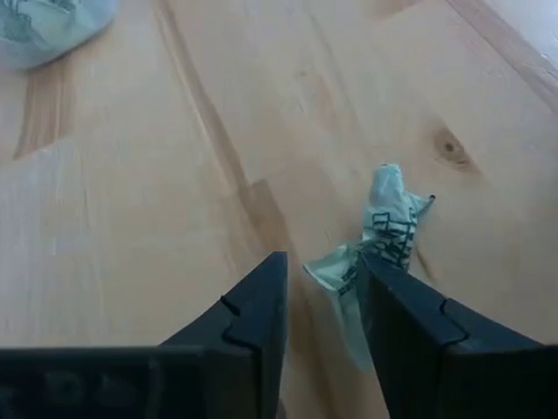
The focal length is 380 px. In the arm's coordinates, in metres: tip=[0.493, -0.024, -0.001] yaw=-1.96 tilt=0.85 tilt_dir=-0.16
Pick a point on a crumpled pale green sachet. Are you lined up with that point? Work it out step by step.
Crumpled pale green sachet: pixel (391, 227)
Going straight down, the gripper lands at: (329, 271)
Offset right in the picture ≈ 0.019 m
Offset up in the picture ≈ 0.010 m
Picture right, in the arm's axes = (cos(yaw), sin(yaw)) = (cos(-1.96), sin(-1.96)) = (-0.379, -0.925)
Picture up, in the arm's axes = (-sin(yaw), cos(yaw)) = (0.925, -0.379)
Move = offset right × picture right + offset up × picture up = 0.019 × (-0.379, -0.925) + 0.010 × (0.925, -0.379) = (0.002, -0.021) m
Goal = tip + move = (0.493, -0.024) + (0.002, -0.021) = (0.495, -0.045) m
Length of the move = √(0.002² + (-0.021)²) = 0.021 m
Lined up (within 0.02 m)? 0.021 ≥ 0.02, so no
